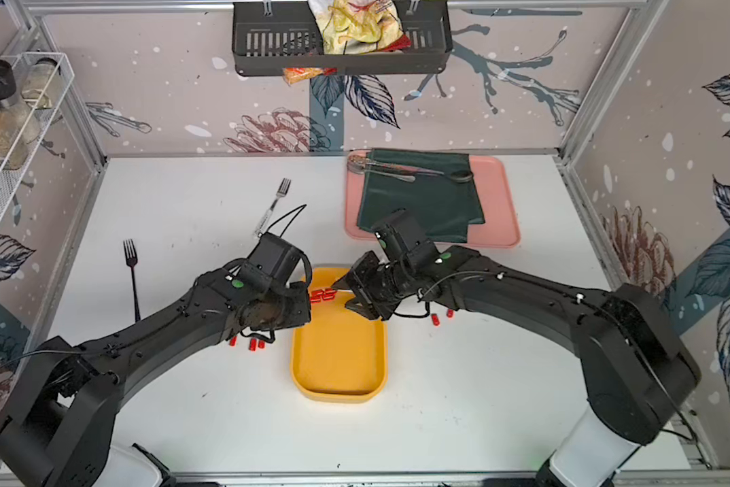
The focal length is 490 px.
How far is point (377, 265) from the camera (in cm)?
81.8
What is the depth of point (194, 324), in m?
0.557
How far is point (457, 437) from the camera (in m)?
0.834
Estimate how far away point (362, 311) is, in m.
0.823
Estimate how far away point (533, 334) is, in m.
0.563
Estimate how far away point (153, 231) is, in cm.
111.1
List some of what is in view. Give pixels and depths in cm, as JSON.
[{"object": "black fork", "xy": [129, 246], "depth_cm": 105.1}, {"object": "dark green cloth napkin", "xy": [399, 188], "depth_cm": 116.8}, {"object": "iridescent metal spoon", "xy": [361, 164], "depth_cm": 120.5}, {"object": "silver fork", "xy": [283, 190], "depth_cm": 115.8}]
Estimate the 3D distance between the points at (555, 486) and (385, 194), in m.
0.648
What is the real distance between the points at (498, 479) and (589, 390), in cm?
36.6
